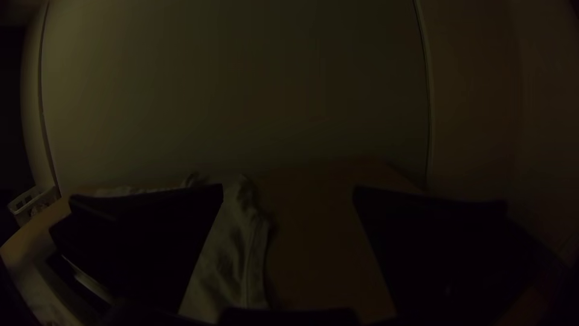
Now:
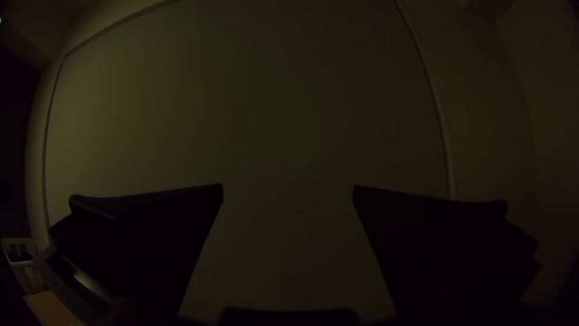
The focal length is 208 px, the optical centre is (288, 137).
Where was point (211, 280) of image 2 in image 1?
[199, 112]
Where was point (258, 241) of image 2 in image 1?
[242, 59]
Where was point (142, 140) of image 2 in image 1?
[139, 7]
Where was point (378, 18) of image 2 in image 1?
out of view
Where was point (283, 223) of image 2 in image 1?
[264, 40]
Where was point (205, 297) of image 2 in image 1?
[193, 135]
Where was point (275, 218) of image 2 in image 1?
[257, 37]
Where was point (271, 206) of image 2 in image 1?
[253, 27]
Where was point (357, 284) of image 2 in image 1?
[339, 108]
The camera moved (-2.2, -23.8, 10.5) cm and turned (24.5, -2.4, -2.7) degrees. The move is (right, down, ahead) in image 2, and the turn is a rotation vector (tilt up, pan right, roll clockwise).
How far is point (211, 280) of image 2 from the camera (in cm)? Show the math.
Match in image 1: (199, 112)
Lens distortion: too large to triangulate
Estimated depth ≈ 44.1 cm
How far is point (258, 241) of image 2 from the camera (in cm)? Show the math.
Match in image 1: (242, 59)
Lens distortion: too large to triangulate
Estimated depth ≈ 47.2 cm
